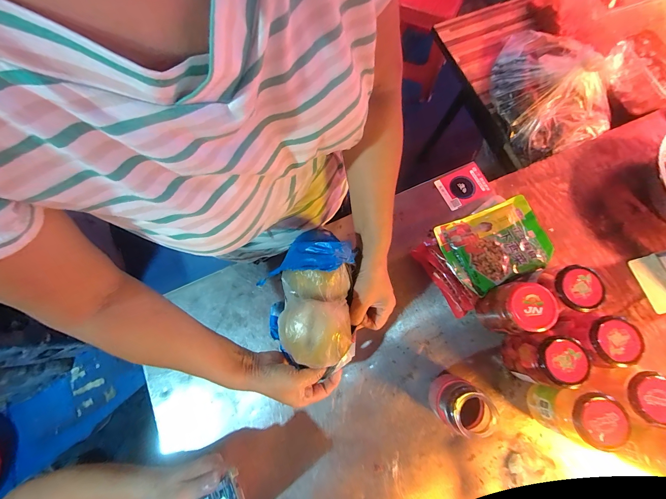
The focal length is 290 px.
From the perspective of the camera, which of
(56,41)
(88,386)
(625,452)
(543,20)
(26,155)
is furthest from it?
(88,386)

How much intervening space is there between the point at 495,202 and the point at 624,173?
1.175 ft

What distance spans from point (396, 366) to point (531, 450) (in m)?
0.254

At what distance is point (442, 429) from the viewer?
50.3 centimetres

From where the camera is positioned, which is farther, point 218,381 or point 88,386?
point 88,386

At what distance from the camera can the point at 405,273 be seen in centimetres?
59.9

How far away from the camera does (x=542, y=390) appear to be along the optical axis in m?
0.464

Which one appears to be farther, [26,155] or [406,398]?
[406,398]

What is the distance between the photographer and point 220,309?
1.833ft

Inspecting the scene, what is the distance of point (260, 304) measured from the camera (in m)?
0.559

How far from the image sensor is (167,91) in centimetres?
16.1

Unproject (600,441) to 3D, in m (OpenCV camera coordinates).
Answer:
(0.361, 0.259, 0.388)

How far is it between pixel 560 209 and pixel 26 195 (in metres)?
0.827

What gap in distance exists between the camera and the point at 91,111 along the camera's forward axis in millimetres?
153

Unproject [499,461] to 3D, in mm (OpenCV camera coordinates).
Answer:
(280, 357, 486)

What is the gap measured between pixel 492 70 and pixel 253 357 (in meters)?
0.961

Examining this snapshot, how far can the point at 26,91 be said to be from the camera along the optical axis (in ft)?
0.453

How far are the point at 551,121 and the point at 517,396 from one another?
62.3 cm

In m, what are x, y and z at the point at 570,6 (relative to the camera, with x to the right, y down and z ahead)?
(0.656, -0.672, 0.796)

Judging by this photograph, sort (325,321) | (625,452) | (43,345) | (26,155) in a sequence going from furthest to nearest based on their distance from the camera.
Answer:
(43,345), (625,452), (325,321), (26,155)

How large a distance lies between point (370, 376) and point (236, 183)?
1.401ft

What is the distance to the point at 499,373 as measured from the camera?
53.4 cm

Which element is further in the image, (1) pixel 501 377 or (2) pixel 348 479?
(1) pixel 501 377
